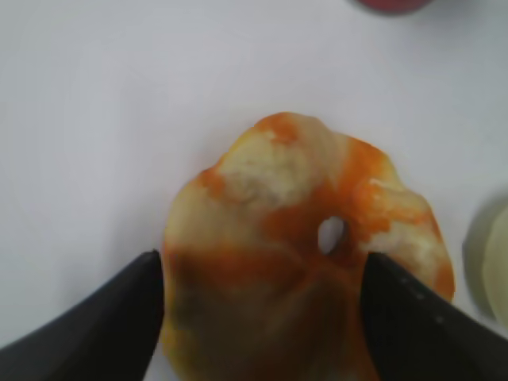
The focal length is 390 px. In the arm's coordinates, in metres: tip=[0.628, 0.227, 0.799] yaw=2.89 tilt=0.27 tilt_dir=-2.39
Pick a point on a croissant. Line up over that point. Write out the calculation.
Croissant: at (302, 239)
Going straight down, the gripper lands at: (263, 284)
Offset right in the image ≈ 0.013 m
Offset up in the image ≈ 0.014 m
Image right, in the arm's axes = (cos(yaw), sin(yaw)) = (cos(2.89), sin(2.89)) = (-0.969, 0.249)
Image up, in the arm's axes = (-sin(yaw), cos(yaw)) = (-0.249, -0.969)
Move = offset right * image right + offset up * image up = 0.013 * (-0.969, 0.249) + 0.014 * (-0.249, -0.969) = (-0.016, -0.010) m
Target = tip + move = (0.628, 0.227) + (-0.016, -0.010) = (0.612, 0.217) m
Length of the move = sqrt((-0.016)^2 + (-0.010)^2) = 0.019 m
Lined up before the move (within 0.02 m)? 0.019 < 0.02, so yes
